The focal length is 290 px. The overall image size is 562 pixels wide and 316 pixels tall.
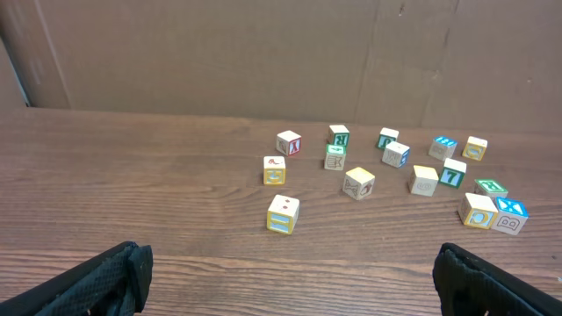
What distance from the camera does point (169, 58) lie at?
0.57 meters

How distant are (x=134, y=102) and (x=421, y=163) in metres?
0.60

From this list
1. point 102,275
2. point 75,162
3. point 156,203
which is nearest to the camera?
point 102,275

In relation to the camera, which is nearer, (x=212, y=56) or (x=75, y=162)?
(x=75, y=162)

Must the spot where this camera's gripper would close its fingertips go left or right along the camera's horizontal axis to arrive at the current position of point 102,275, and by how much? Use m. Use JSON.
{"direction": "left", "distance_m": 0.045}

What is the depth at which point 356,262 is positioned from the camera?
0.992 feet

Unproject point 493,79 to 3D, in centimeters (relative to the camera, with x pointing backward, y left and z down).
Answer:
(-57.6, -43.3, -16.2)

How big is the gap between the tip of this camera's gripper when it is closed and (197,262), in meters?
0.23

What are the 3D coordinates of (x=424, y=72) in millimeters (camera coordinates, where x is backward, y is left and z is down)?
(-570, -287, -174)

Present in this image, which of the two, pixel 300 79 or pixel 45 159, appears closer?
pixel 45 159

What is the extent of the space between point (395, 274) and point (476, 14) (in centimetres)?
50.5

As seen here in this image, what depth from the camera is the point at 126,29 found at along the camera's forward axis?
1.819 feet

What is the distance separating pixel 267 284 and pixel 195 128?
37.8 centimetres

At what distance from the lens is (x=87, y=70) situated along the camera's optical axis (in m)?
0.61

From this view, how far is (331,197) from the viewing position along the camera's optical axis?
0.39m

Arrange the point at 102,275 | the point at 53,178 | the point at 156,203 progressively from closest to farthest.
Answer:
1. the point at 102,275
2. the point at 156,203
3. the point at 53,178

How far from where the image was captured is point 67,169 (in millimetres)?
419

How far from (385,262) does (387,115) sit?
0.39 meters

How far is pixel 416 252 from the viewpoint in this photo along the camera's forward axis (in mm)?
317

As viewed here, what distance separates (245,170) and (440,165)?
33.1 cm

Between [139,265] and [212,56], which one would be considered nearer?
[139,265]

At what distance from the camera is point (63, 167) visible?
1.395 feet

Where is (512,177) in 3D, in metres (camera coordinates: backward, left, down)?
(-0.462, -0.377, 0.031)

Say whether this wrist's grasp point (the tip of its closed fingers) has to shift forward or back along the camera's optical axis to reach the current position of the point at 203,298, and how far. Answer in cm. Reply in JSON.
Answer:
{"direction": "forward", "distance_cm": 16.2}

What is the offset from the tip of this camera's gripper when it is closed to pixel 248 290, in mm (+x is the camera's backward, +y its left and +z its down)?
(-172, 31, 90)

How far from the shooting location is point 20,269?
271 millimetres

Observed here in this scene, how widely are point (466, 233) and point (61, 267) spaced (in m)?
0.45
